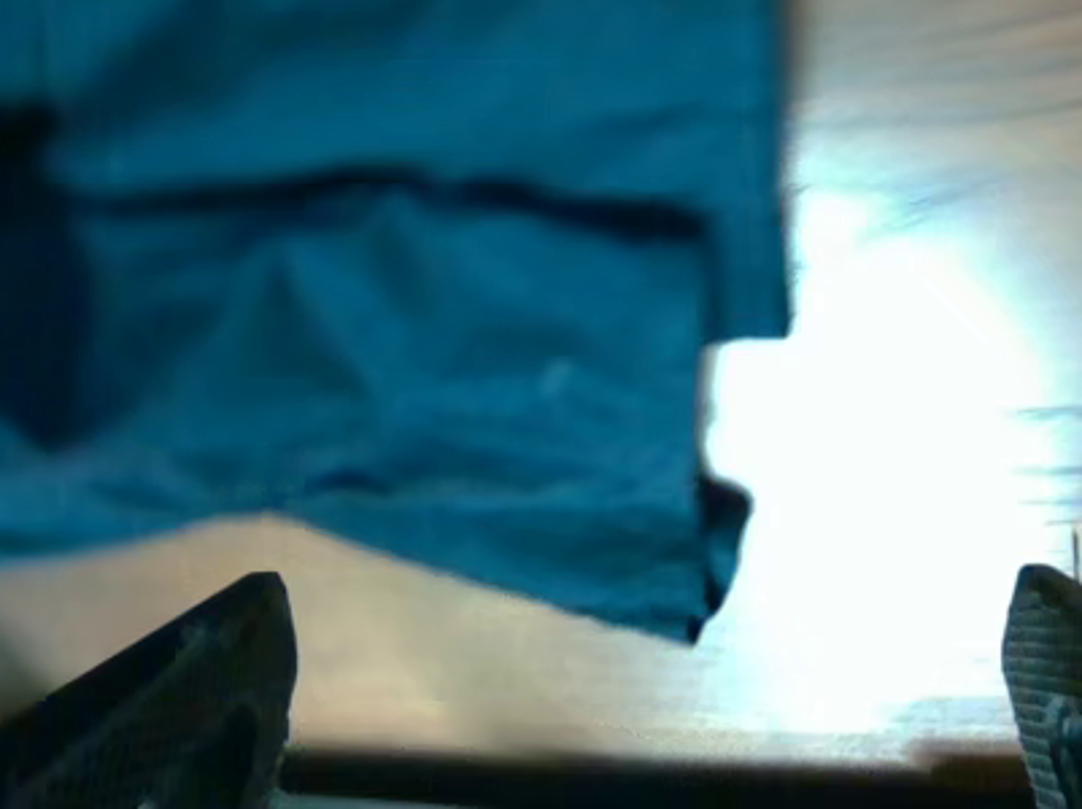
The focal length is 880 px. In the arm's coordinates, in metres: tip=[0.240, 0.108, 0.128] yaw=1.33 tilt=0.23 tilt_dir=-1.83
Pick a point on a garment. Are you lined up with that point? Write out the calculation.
Garment: at (287, 117)
Going straight down, the gripper lands at: (771, 234)
Gap right in the picture ≈ -0.128 m
Gap up in the picture ≈ 0.024 m
Picture right, in the arm's axes = (cos(yaw), sin(yaw)) = (cos(1.33), sin(1.33)) = (0.238, 0.971)
Picture up, in the arm's axes = (-sin(yaw), cos(yaw)) = (-0.971, 0.238)
Move = gap right × picture right + gap up × picture up = -0.128 × (0.238, 0.971) + 0.024 × (-0.971, 0.238) = (-0.054, -0.119) m
New position = tip + move = (0.240, 0.108) + (-0.054, -0.119) = (0.186, -0.011) m
Length of the move = √((-0.054)² + (-0.119)²) = 0.131 m
Lined up (within 0.02 m)? 0.131 ≥ 0.02, so no
